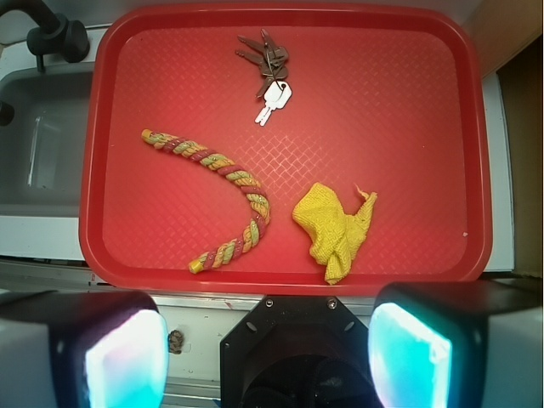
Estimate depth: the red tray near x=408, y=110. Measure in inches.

11.5 in.

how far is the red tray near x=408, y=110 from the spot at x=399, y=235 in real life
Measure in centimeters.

13.4 cm.

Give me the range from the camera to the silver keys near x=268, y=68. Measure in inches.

11.8 in.

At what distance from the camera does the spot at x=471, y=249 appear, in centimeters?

27.4 cm.

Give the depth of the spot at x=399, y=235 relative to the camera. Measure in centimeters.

28.1 cm.

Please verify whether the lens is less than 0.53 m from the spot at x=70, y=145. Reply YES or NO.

YES.

